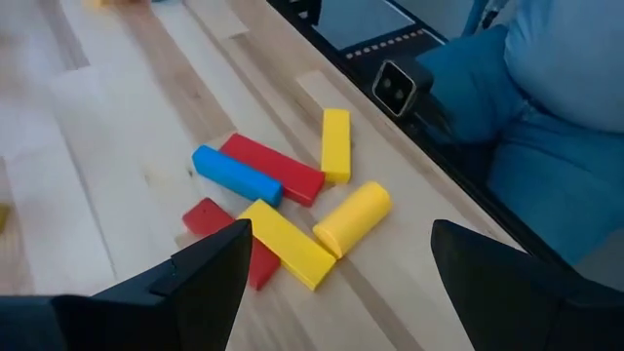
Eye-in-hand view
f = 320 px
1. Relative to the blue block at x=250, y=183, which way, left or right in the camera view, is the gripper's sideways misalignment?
right
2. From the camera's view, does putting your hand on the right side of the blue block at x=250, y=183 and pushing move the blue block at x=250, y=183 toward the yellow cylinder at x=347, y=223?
no
